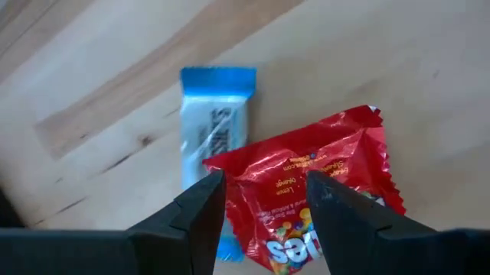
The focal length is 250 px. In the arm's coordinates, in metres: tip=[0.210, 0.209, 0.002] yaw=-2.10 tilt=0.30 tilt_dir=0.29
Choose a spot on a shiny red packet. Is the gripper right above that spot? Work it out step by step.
Shiny red packet: at (283, 179)
Where the gripper would land: (269, 182)
Error right in the picture ≈ 0.006 m
Error up in the picture ≈ 0.002 m
Picture right, in the arm's axes = (cos(yaw), sin(yaw)) = (cos(-2.10), sin(-2.10)) = (-0.505, -0.863)
Picture up, in the arm's axes = (-sin(yaw), cos(yaw)) = (0.863, -0.505)
Move = error right × picture right + error up × picture up = 0.006 × (-0.505, -0.863) + 0.002 × (0.863, -0.505) = (-0.001, -0.006) m
New position = tip + move = (0.210, 0.209) + (-0.001, -0.006) = (0.209, 0.203) m
Length of the move = √((-0.001)² + (-0.006)²) = 0.006 m
Lined up (within 0.02 m)? 0.006 < 0.02, so yes
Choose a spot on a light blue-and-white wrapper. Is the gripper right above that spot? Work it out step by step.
Light blue-and-white wrapper: at (215, 122)
Where the gripper would land: (269, 182)
Error right in the picture ≈ -0.026 m
Error up in the picture ≈ 0.027 m
Picture right, in the arm's axes = (cos(yaw), sin(yaw)) = (cos(-2.10), sin(-2.10)) = (-0.505, -0.863)
Picture up, in the arm's axes = (-sin(yaw), cos(yaw)) = (0.863, -0.505)
Move = error right × picture right + error up × picture up = -0.026 × (-0.505, -0.863) + 0.027 × (0.863, -0.505) = (0.036, 0.009) m
New position = tip + move = (0.210, 0.209) + (0.036, 0.009) = (0.246, 0.218) m
Length of the move = √(0.036² + 0.009²) = 0.037 m
Lined up (within 0.02 m)? 0.037 ≥ 0.02, so no
